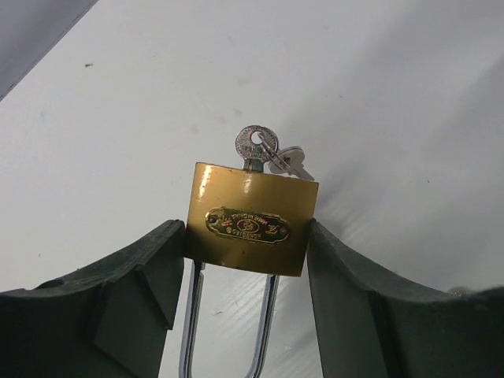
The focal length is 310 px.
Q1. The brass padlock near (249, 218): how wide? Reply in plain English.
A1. About 5.4 cm.

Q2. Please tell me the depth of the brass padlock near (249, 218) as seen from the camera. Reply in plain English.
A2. About 13.4 cm from the camera.

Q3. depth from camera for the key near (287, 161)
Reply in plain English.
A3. Around 14.6 cm.

